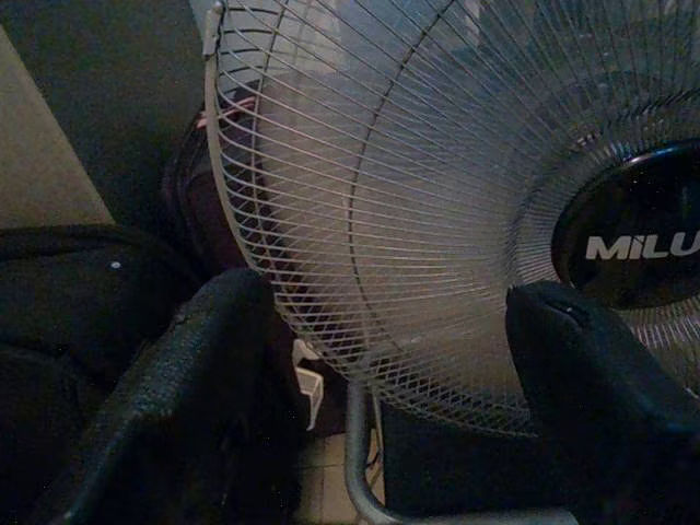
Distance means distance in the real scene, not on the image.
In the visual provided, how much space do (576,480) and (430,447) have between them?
388mm

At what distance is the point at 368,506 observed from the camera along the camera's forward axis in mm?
389

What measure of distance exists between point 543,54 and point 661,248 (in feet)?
0.307

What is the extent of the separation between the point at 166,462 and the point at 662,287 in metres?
0.214

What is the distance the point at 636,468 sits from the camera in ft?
0.198

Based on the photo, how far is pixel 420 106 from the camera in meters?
0.179

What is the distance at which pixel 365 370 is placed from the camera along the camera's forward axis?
305 millimetres

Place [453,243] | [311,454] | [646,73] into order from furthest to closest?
[311,454]
[453,243]
[646,73]

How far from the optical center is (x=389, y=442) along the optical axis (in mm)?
447

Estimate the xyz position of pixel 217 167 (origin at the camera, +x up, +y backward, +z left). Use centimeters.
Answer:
(4.5, -21.3, 6.5)

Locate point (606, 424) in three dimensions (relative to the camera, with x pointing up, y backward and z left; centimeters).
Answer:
(-2.4, -6.5, -3.7)

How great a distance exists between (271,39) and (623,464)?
0.176 meters

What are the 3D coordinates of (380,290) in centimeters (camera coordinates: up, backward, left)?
(-1.6, -25.2, -1.5)

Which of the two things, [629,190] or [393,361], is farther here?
[393,361]

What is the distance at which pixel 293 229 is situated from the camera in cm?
23.9

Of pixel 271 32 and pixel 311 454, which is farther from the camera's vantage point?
pixel 311 454

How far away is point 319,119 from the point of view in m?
0.192

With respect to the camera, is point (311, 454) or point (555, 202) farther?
point (311, 454)

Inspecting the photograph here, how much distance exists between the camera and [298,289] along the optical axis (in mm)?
274

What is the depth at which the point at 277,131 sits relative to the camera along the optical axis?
203 mm

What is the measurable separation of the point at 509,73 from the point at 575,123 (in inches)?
1.27

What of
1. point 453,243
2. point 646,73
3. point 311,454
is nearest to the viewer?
point 646,73

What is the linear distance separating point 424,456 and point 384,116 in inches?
13.78
